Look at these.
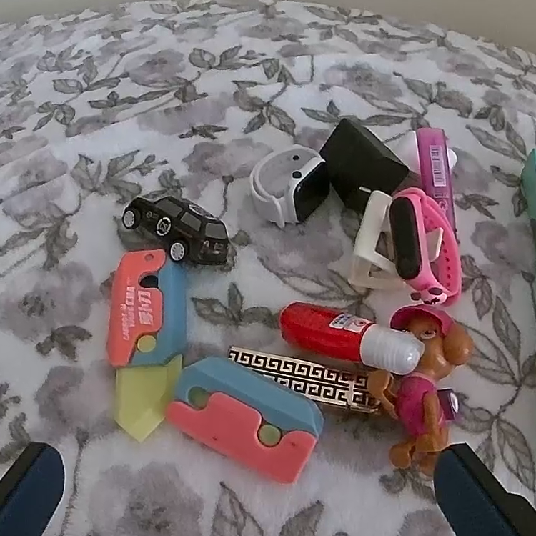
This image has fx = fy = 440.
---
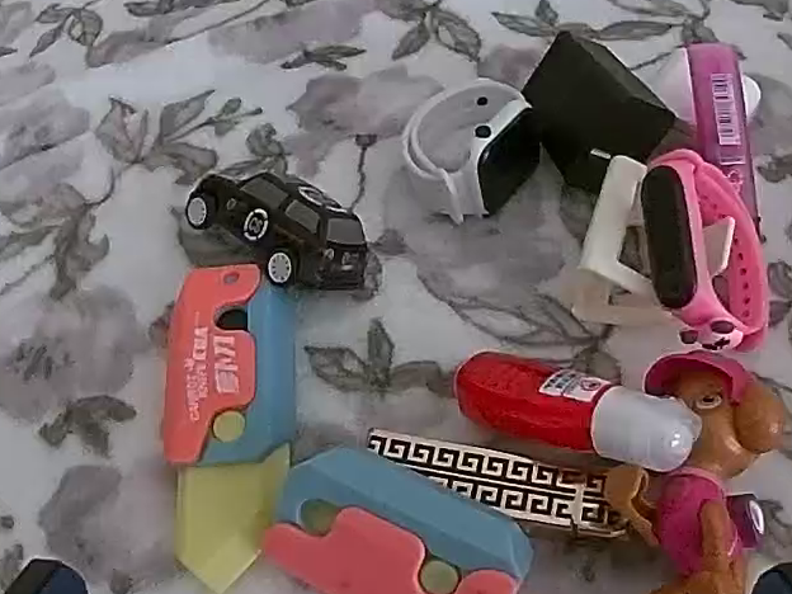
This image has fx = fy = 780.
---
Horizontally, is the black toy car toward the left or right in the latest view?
left
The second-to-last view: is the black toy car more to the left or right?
left
